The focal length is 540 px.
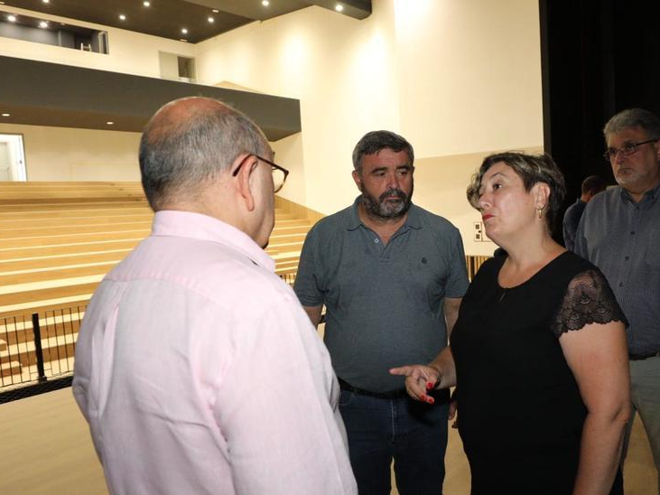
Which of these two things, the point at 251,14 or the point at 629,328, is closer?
the point at 629,328

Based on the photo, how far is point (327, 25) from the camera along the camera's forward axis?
1482cm

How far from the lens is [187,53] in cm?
1940

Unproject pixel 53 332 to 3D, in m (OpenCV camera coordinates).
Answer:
(-3.94, 1.24, 8.51)

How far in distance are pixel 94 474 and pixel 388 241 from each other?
256 centimetres

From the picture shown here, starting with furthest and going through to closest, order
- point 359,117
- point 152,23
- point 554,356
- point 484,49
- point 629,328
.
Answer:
point 152,23 → point 359,117 → point 484,49 → point 629,328 → point 554,356

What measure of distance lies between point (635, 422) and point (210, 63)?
1814cm

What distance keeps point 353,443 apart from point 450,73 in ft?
31.2

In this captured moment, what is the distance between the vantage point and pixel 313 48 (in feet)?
50.3

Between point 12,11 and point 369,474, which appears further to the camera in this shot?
point 12,11

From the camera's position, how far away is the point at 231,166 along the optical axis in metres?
1.02

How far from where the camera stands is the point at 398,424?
2.02 m

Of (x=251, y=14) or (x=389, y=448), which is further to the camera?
(x=251, y=14)

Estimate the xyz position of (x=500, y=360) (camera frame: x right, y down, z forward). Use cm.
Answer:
(44, 29, 132)

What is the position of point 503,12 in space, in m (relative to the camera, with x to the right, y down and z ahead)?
(3.14, -4.25, 9.39)

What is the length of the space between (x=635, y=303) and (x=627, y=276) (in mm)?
119

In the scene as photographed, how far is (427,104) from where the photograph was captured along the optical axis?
424 inches

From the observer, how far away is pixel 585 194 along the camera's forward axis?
13.5ft

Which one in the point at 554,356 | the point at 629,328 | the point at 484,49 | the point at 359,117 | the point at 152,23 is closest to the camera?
the point at 554,356

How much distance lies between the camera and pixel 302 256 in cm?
226

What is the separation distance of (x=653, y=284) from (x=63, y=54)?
18200 mm

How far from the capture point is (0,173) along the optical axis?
16.7m

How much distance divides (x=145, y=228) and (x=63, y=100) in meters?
3.41
